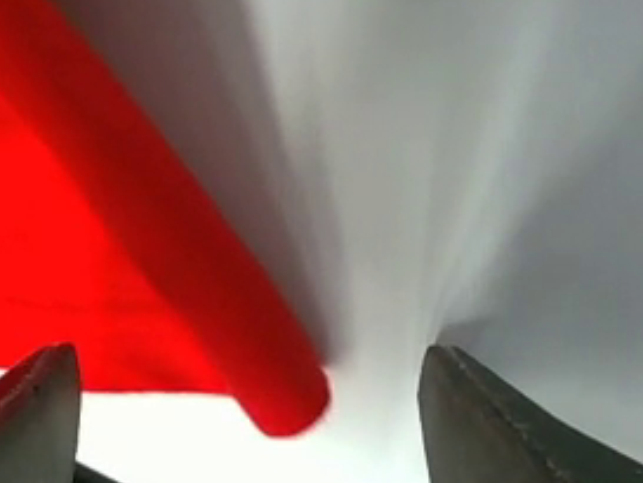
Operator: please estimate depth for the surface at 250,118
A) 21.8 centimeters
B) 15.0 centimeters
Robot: B)
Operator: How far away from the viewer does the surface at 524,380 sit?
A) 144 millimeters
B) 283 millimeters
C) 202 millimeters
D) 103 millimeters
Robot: A)
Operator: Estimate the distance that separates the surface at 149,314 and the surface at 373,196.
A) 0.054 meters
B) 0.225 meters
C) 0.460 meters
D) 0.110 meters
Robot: A)
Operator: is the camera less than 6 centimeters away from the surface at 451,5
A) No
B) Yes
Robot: A)
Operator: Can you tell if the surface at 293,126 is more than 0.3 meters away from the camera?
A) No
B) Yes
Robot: A)
